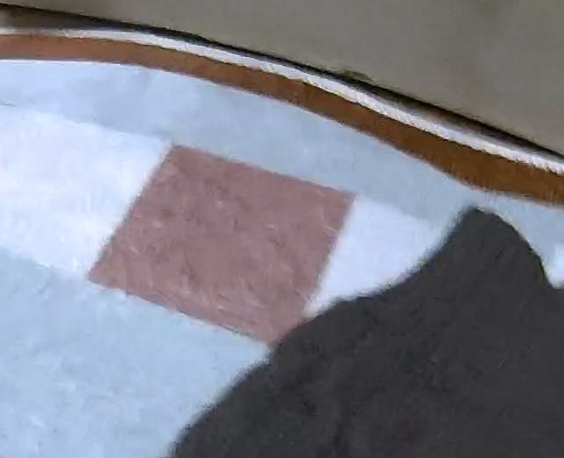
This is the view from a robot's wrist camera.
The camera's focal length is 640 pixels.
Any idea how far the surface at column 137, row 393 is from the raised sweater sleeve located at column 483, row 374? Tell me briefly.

Roughly 3.9 inches.

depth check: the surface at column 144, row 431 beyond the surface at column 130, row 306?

no

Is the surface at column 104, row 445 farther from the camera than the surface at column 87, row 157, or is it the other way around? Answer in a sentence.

I'd go with the surface at column 87, row 157.

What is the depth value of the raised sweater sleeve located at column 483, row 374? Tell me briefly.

7.0 inches, roughly.

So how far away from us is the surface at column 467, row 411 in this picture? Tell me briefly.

Approximately 6.7 inches.

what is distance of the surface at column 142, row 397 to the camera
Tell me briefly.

Maybe 6.7 inches.

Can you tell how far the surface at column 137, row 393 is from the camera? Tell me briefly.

6.7 inches.

